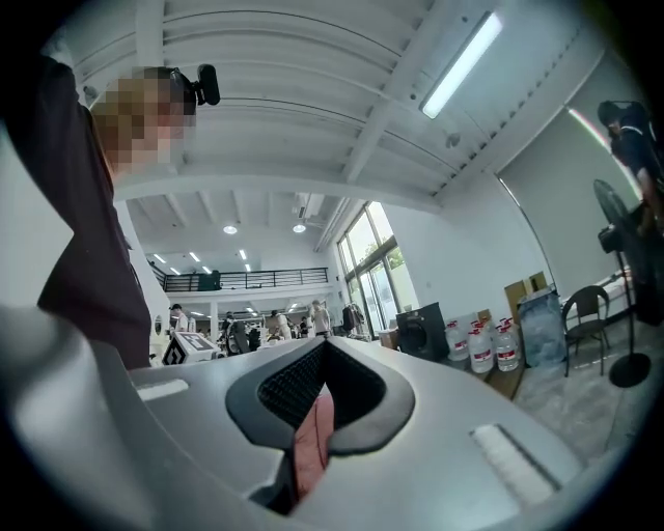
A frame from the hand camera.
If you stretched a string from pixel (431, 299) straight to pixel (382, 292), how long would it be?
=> My estimate is 189.2 centimeters.
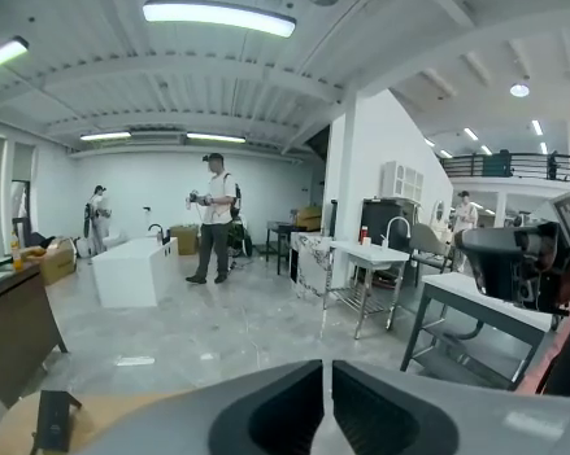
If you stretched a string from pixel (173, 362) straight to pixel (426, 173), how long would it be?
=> My estimate is 521.5 centimeters.
